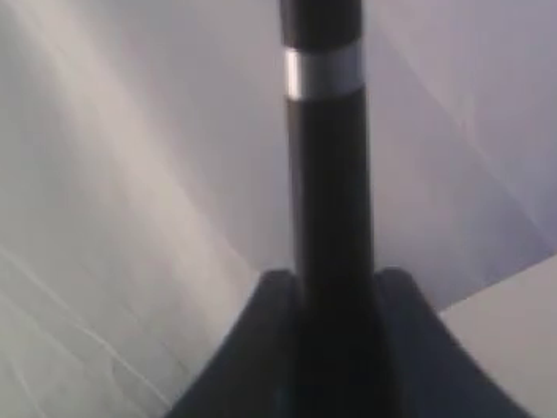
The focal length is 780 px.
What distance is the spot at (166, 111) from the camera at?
I'd say 70.1 centimetres.
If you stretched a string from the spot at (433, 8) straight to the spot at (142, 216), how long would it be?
Roughly 34.9 centimetres.
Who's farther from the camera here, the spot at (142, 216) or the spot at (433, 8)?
The spot at (142, 216).
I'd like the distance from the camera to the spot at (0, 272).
Approximately 85.7 centimetres.
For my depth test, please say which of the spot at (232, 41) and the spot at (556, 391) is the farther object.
Probably the spot at (232, 41).
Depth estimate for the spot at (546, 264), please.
The depth is 65.6 centimetres.
